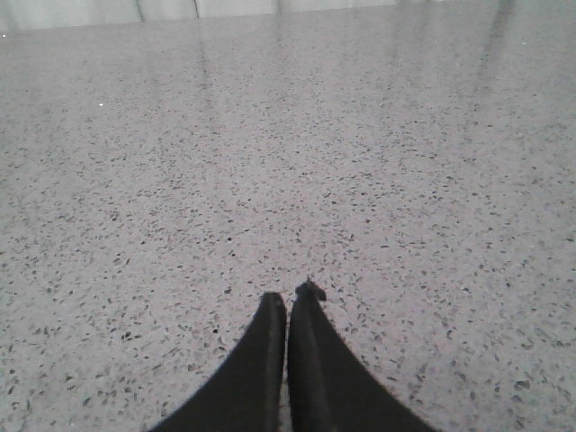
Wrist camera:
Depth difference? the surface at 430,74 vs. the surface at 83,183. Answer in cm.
11.1

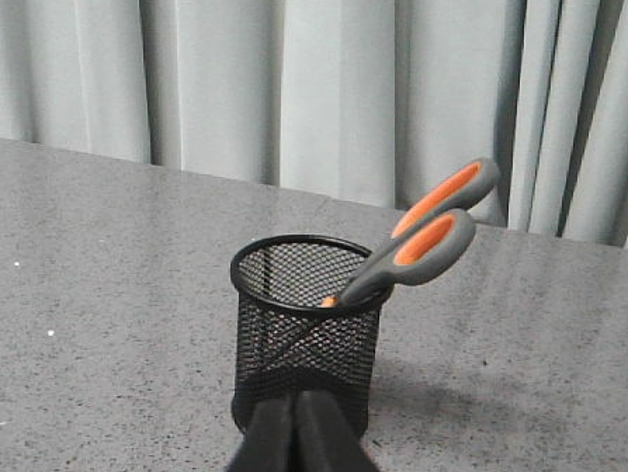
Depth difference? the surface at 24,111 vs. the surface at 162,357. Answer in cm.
37.3

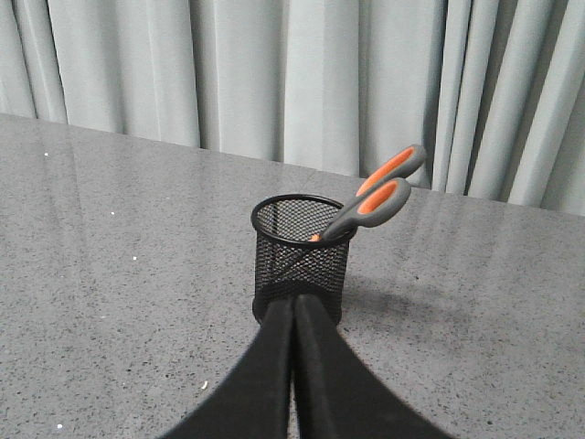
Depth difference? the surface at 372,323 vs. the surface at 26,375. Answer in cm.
7.7

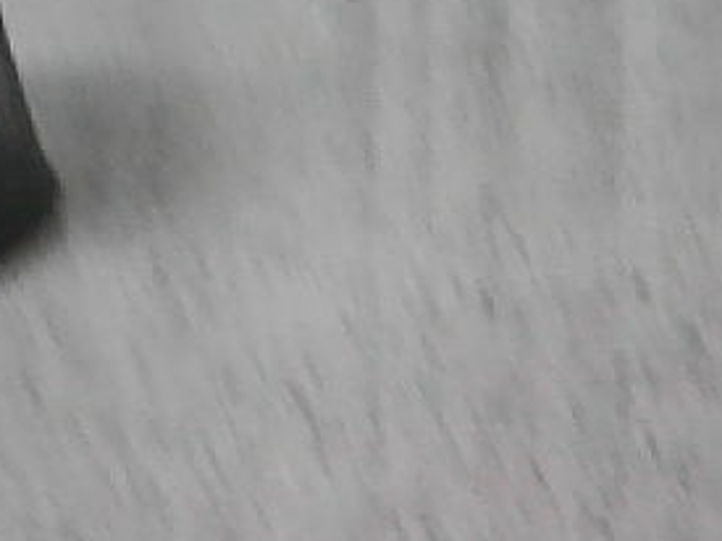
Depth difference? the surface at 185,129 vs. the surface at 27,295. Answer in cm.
5.5

